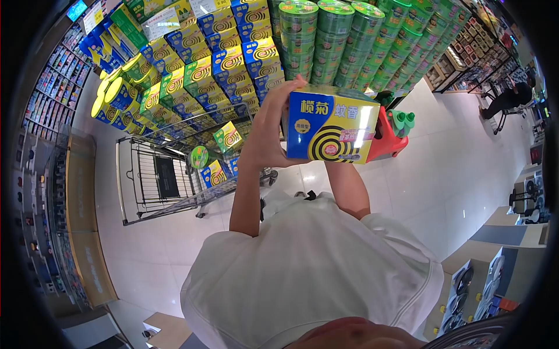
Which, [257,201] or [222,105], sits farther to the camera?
[222,105]

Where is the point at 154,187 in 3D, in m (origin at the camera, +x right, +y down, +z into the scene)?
(-0.721, 0.114, 0.813)

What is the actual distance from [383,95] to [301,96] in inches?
54.41

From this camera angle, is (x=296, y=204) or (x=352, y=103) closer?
(x=352, y=103)

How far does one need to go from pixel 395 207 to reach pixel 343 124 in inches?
62.53

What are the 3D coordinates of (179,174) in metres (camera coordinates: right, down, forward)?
(-0.682, 0.045, 1.035)

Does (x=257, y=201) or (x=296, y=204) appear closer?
(x=257, y=201)

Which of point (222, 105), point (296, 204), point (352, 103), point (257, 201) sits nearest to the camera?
point (352, 103)

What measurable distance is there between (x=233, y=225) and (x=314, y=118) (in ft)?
0.985

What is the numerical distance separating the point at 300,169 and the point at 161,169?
1119 millimetres

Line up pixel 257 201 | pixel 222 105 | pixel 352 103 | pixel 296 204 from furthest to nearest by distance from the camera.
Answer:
pixel 222 105 → pixel 296 204 → pixel 257 201 → pixel 352 103

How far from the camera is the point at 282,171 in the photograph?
1.585 m

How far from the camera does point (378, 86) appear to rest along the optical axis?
36.74 inches

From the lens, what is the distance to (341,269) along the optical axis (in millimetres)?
226

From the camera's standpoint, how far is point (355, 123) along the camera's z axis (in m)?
0.244

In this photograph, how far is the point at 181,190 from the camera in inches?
39.48

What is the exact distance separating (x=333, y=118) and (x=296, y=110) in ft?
0.180

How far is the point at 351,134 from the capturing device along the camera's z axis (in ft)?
0.834

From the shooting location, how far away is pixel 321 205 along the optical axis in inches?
18.28

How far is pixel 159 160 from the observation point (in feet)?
2.984

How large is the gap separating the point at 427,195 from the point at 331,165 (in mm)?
1801

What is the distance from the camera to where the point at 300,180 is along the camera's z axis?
156.1 cm

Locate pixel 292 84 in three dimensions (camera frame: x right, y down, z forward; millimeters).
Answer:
(12, -114, 229)
